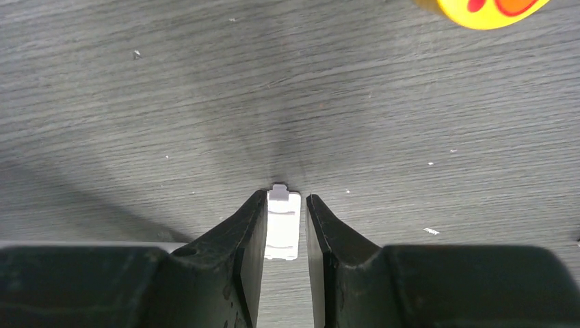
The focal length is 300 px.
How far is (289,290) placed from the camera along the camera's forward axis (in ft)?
0.718

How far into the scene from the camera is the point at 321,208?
117 mm

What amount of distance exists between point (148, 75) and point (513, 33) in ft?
0.502

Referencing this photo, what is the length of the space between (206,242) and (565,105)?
162 mm

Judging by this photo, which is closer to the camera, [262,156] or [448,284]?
[448,284]

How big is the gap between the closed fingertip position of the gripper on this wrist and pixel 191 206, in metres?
0.063

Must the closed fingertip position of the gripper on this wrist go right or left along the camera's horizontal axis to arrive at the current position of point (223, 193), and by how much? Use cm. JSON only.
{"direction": "left", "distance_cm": 3.6}

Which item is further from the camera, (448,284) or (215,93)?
(215,93)

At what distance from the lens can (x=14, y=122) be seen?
0.148 meters

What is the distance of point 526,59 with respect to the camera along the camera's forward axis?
121mm

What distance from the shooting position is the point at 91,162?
16.0 centimetres

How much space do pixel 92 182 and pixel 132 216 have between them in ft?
0.100

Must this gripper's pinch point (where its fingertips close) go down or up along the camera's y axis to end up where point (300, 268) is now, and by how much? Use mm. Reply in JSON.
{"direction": "down", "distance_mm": 55}

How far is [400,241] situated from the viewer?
0.608ft

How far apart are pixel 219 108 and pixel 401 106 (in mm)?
84

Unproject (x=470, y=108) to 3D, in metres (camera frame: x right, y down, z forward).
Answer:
(0.082, -0.026, 0.134)

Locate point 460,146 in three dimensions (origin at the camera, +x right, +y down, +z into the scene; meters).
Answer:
(0.084, -0.009, 0.145)

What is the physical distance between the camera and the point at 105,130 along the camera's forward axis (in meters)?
0.148

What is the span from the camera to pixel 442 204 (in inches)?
6.57

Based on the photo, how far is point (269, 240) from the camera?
186 millimetres

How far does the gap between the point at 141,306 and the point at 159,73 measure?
0.121 metres

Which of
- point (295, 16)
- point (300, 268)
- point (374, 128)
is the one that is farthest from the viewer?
point (300, 268)

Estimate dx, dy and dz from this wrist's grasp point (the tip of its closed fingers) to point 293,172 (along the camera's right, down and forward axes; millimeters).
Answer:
(4, -13, 9)

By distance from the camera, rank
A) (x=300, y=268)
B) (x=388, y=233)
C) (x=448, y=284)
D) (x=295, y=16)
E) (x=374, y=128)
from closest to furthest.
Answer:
(x=448, y=284), (x=295, y=16), (x=374, y=128), (x=388, y=233), (x=300, y=268)

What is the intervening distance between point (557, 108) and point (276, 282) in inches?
7.50

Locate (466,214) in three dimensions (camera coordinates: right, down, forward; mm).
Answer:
(101, 29, 170)

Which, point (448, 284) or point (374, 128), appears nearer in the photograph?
point (448, 284)
